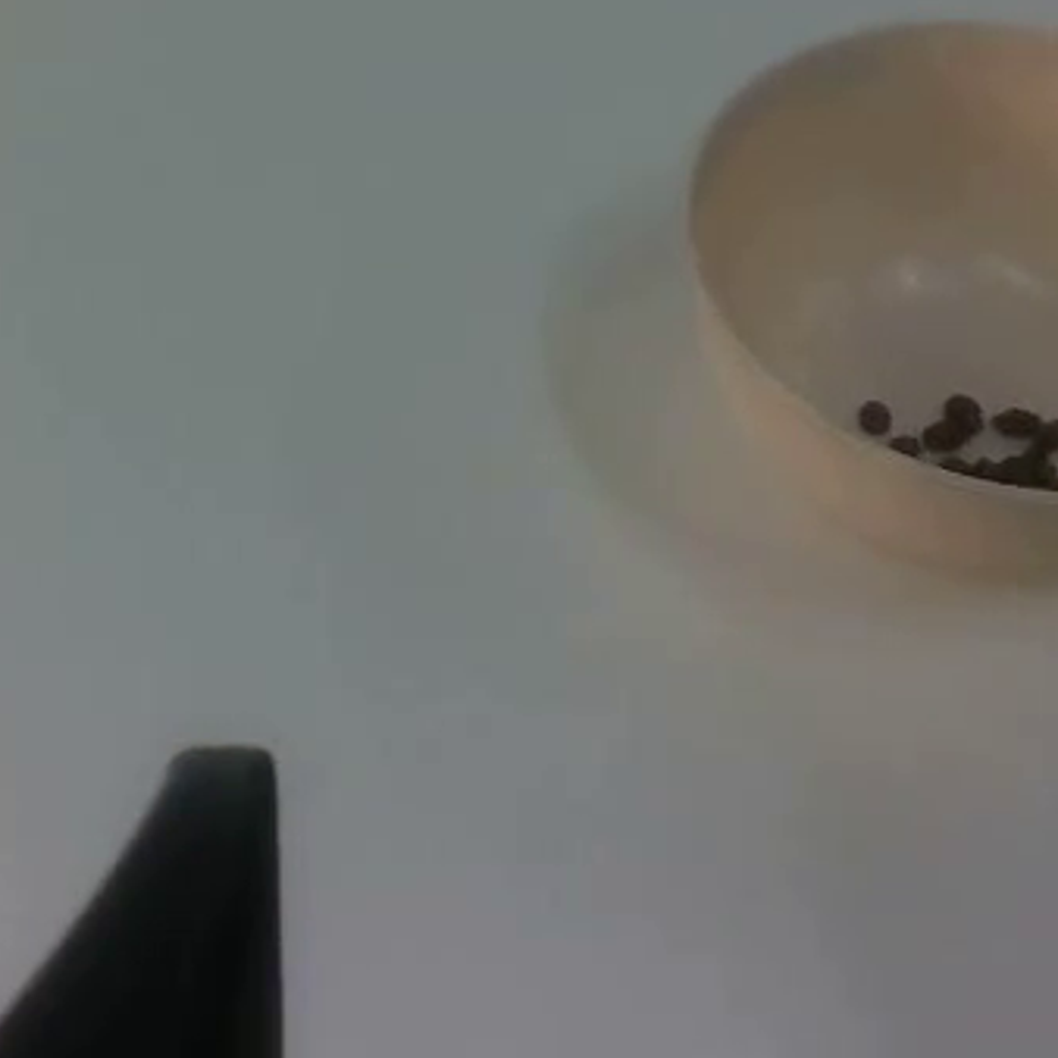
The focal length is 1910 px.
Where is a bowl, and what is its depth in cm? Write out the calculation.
Position in the image: (1009, 217)
Edge pixels: (1003, 26), (1003, 571)
Size in pixels = 571 − 26 = 545 px
True size ≈ 13.7 cm
Depth = focal length × true size ÷ size in pixels = 1910 × 13.7 ÷ 545 = 48.0 cm
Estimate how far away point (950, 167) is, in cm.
49.5
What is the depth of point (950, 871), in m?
0.411
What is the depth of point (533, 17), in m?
0.592
